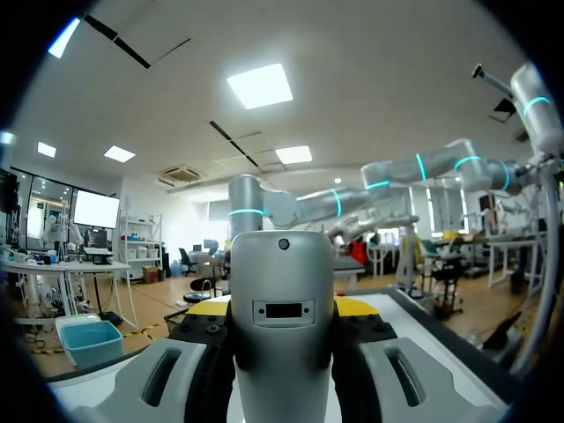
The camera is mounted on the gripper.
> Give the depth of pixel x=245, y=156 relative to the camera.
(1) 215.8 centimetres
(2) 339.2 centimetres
2
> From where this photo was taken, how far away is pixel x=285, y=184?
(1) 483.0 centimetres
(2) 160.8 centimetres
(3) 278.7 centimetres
1
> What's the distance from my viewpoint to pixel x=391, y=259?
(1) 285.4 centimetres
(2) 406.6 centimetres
2
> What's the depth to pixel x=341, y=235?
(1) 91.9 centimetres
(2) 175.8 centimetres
2
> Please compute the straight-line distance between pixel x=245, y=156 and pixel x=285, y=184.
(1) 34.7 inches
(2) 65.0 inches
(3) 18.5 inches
2
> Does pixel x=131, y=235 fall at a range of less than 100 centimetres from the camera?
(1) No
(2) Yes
1
